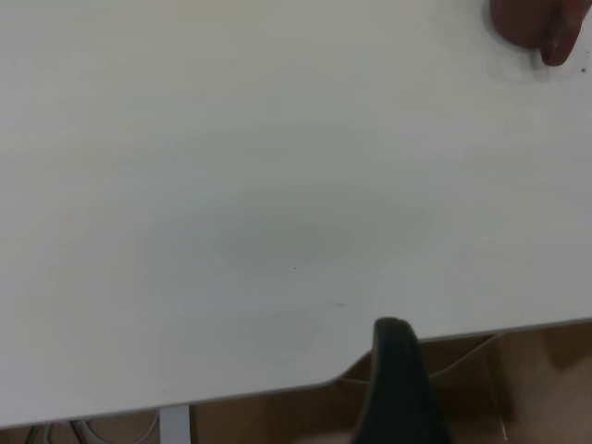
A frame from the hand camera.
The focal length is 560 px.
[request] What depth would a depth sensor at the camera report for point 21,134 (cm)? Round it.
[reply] 51
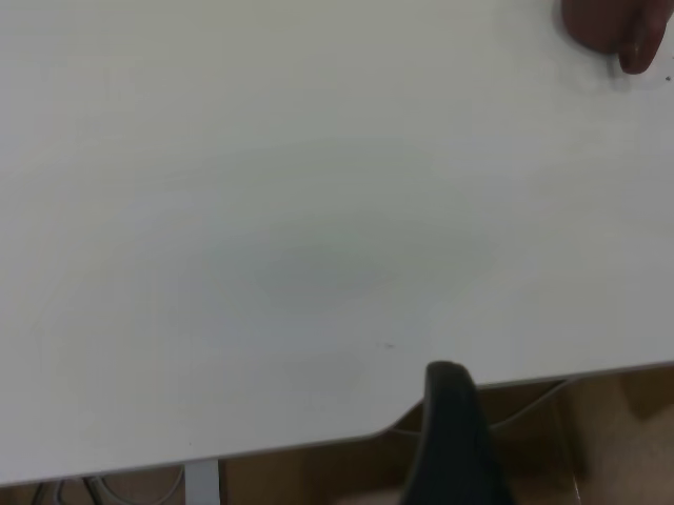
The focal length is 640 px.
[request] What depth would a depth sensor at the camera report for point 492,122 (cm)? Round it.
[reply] 51
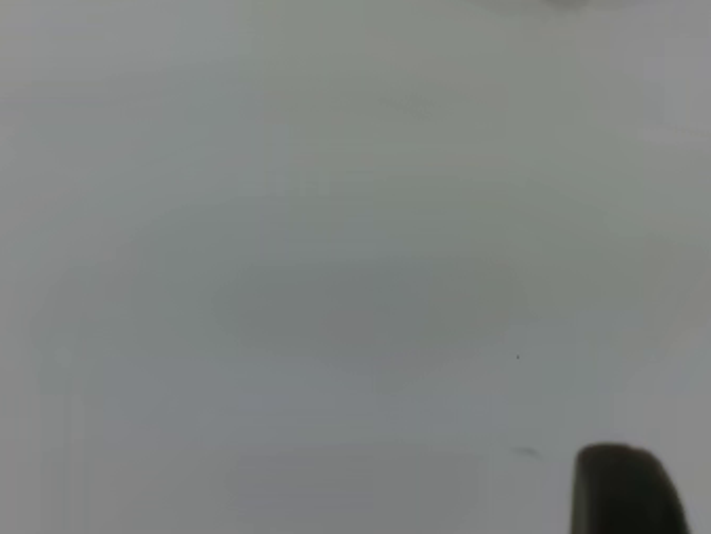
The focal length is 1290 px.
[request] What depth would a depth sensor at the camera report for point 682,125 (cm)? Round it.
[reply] 50
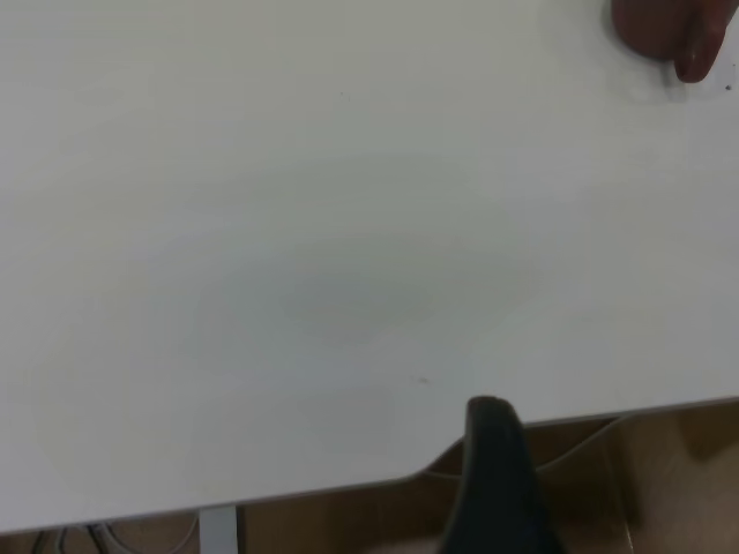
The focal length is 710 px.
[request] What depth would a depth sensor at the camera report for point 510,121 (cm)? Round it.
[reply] 52
